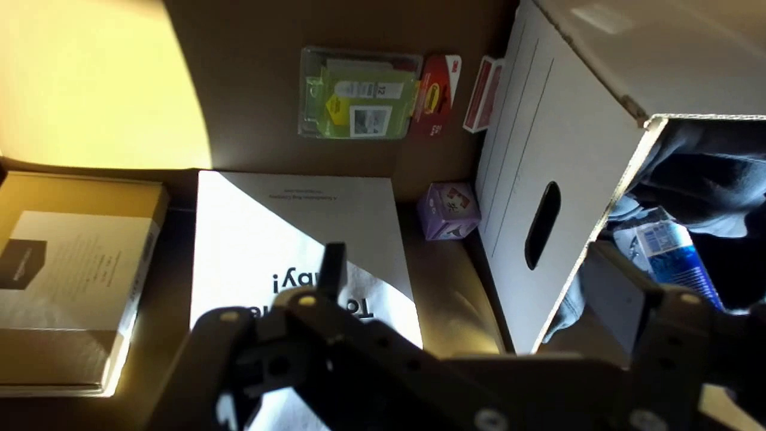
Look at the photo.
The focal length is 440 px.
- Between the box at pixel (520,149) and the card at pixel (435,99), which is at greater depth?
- The card is more distant.
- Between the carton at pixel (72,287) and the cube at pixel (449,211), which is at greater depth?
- The cube is more distant.
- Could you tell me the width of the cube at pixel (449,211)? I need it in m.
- It's about 0.080 m across.
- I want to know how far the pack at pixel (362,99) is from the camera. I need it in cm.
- 45.8 cm or so.
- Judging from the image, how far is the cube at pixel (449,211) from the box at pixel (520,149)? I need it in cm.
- It comes to 15.5 cm.
